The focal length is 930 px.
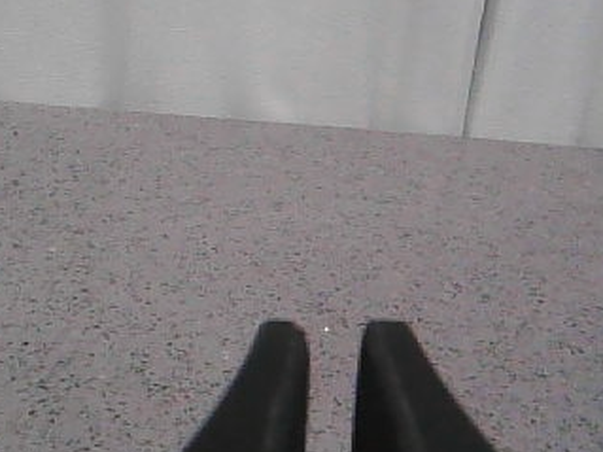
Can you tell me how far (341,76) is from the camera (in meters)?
0.63

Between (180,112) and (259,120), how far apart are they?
0.177 ft

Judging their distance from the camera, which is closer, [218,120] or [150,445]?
[150,445]

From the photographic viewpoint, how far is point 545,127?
680mm

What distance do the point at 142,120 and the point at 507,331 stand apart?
278 millimetres

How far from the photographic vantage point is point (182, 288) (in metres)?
0.44

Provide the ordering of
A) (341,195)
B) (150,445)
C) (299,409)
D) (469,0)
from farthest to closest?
(469,0) → (341,195) → (150,445) → (299,409)

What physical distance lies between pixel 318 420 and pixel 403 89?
333mm

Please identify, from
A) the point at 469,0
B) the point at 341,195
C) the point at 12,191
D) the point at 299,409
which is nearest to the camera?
the point at 299,409

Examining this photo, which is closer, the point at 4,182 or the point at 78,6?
the point at 4,182

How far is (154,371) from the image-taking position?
1.259 feet

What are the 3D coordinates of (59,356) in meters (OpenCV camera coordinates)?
(-0.095, 0.051, 0.383)

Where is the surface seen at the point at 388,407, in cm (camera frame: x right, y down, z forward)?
(0.9, 1.7, 9.3)

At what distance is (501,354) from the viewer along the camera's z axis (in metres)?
0.43

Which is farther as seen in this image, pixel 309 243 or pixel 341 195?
pixel 341 195

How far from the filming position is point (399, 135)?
25.61 inches

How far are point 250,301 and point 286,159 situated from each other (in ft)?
0.53

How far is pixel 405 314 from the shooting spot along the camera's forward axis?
1.473ft

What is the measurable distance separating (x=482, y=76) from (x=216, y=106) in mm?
190

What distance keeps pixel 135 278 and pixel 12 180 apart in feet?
0.36

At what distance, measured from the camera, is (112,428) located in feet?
1.16

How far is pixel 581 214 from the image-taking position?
582 millimetres

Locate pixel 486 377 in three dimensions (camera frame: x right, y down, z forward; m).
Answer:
(0.081, 0.066, 0.416)
